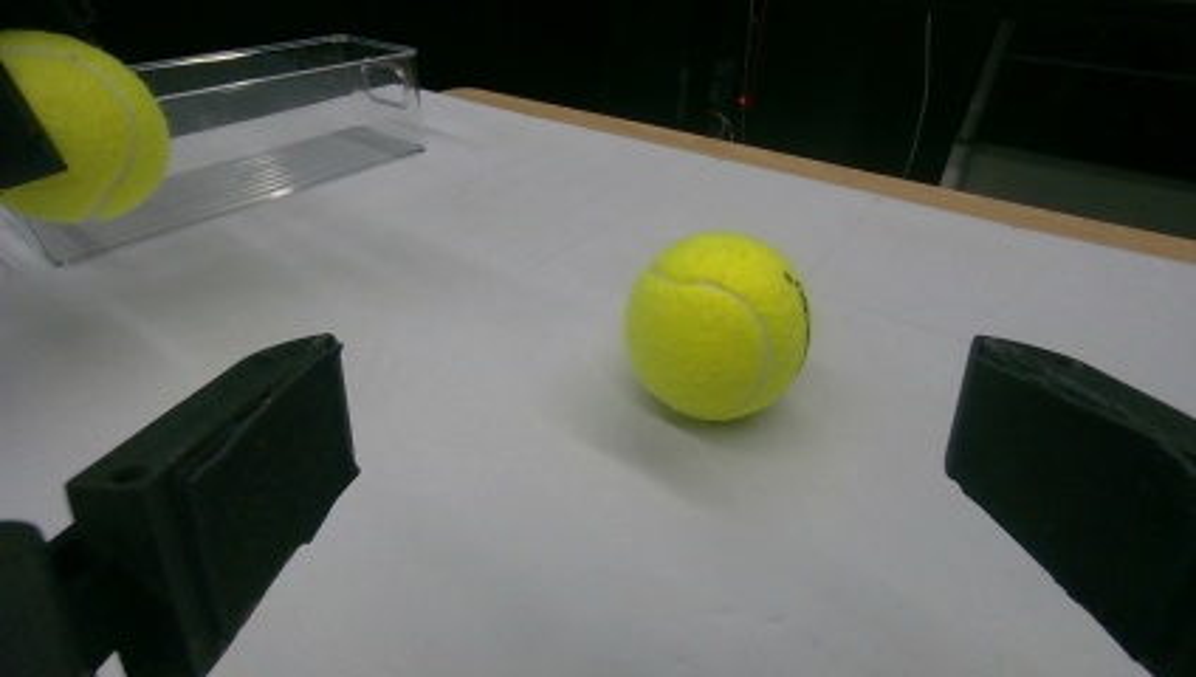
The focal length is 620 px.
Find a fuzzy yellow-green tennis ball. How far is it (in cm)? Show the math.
Location: (94, 105)
Edges: (84, 43), (84, 221)
Size in pixels = 221 - 43 = 178 px
Real size ~ 6.2 cm
Distance from the camera = focal length * real size / size in pixels = 620 * 6.2 / 178 = 21.6 cm
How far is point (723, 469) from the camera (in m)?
0.209
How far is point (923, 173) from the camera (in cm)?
146.8
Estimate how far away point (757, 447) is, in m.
0.219
